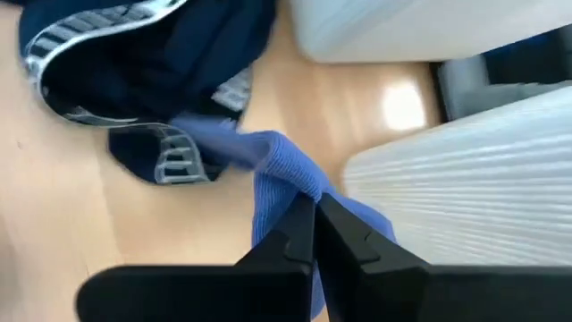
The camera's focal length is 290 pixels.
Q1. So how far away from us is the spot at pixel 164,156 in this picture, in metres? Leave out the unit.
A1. 0.184

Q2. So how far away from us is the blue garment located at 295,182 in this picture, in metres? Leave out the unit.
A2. 0.099

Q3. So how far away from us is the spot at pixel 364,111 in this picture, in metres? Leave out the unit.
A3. 0.311

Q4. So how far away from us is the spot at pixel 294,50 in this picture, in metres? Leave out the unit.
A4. 0.272

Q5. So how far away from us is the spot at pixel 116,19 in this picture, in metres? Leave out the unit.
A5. 0.150

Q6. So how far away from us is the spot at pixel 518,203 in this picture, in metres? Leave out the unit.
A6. 0.128

